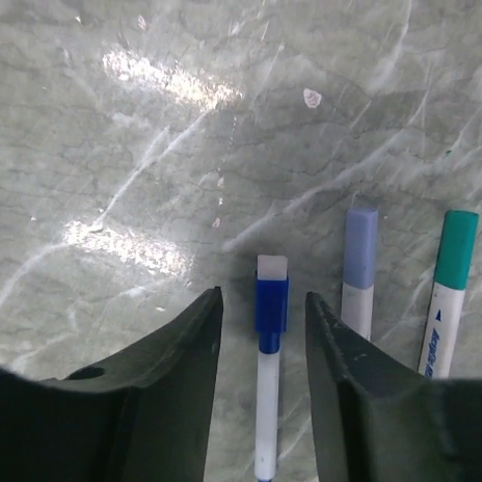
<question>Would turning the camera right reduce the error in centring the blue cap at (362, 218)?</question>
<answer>yes</answer>
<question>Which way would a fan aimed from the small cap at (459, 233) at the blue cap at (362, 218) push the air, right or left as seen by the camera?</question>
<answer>left</answer>
